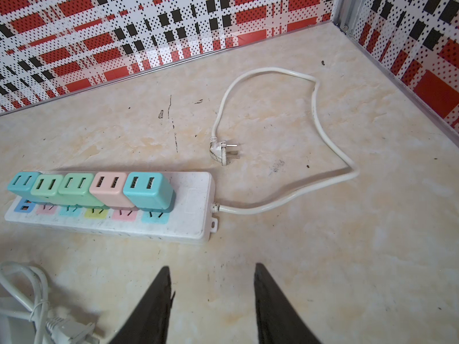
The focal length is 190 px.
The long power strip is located 12.0 cm from the end effector's fingertips.
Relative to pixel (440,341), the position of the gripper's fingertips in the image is higher.
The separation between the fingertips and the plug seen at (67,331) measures 19.8 cm.
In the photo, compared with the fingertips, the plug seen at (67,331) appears lower.
